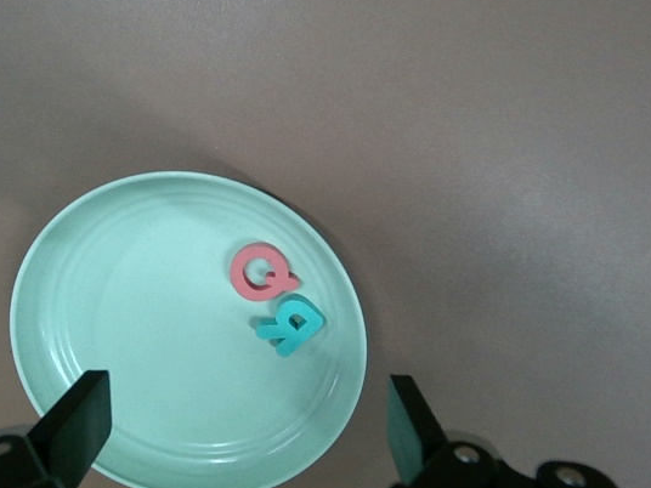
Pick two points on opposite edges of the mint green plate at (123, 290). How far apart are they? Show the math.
Physical size ≈ 19.6 cm
Opposite edges: (63, 210), (317, 458)
Size in pixels = sqrt((317 - 63)^2 + (458 - 210)^2) = 355 px
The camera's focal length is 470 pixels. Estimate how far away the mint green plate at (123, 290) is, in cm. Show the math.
Depth = focal length * physical size / size in pixels = 470 * 19.6 / 355 = 25.9 cm
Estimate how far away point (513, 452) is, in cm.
29.5
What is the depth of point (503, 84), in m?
0.242
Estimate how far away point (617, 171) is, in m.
0.250
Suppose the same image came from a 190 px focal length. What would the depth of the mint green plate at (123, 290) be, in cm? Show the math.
Depth = focal length * physical size / size in pixels = 190 * 19.6 / 355 = 10.5 cm
